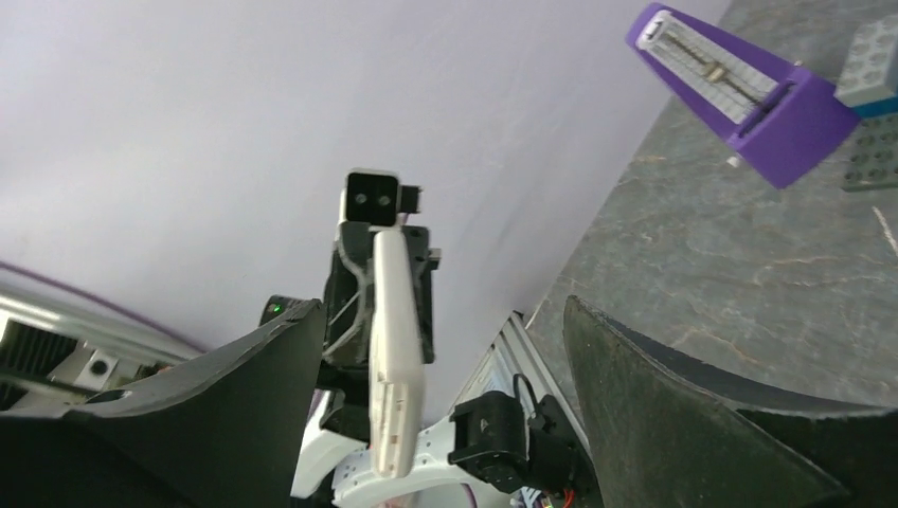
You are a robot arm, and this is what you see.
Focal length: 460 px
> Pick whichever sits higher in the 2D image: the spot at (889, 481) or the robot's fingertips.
the robot's fingertips
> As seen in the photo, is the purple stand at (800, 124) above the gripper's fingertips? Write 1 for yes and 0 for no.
1
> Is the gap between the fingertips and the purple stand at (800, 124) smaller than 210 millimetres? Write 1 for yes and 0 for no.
0
